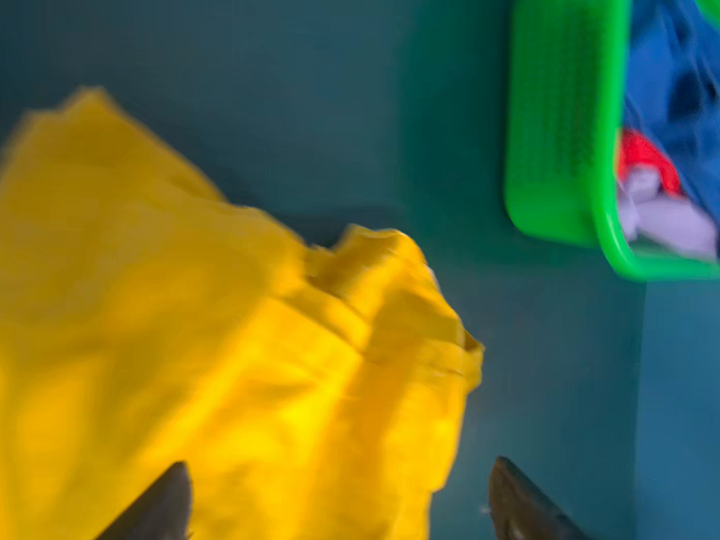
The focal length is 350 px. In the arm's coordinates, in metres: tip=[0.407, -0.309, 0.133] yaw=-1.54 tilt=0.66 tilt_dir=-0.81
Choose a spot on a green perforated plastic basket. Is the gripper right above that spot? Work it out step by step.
Green perforated plastic basket: pixel (575, 1)
Spot straight below the gripper: (273, 389)
Error right in the picture ≈ 0.207 m
Error up in the picture ≈ 0.203 m
Picture right, in the arm's axes = (cos(yaw), sin(yaw)) = (cos(-1.54), sin(-1.54)) = (0.031, -1.000)
Picture up, in the arm's axes = (-sin(yaw), cos(yaw)) = (1.000, 0.031)
Move = error right * picture right + error up * picture up = 0.207 * (0.031, -1.000) + 0.203 * (1.000, 0.031) = (0.209, -0.201) m
Goal = tip + move = (0.407, -0.309) + (0.209, -0.201) = (0.616, -0.510) m
Distance to move = sqrt(0.209^2 + (-0.201)^2) = 0.290 m
Lined up (within 0.02 m)? 0.290 >= 0.02, so no
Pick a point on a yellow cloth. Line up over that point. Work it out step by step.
Yellow cloth: pixel (135, 329)
Spot straight below the gripper: (273, 389)
Error right in the picture ≈ -0.046 m
Error up in the picture ≈ 0.025 m
Picture right, in the arm's axes = (cos(yaw), sin(yaw)) = (cos(-1.54), sin(-1.54)) = (0.031, -1.000)
Picture up, in the arm's axes = (-sin(yaw), cos(yaw)) = (1.000, 0.031)
Move = error right * picture right + error up * picture up = -0.046 * (0.031, -1.000) + 0.025 * (1.000, 0.031) = (0.024, 0.047) m
Goal = tip + move = (0.407, -0.309) + (0.024, 0.047) = (0.431, -0.262) m
Distance to move = sqrt(0.024^2 + 0.047^2) = 0.053 m
Lined up already (within 0.02 m)? 0.053 >= 0.02, so no
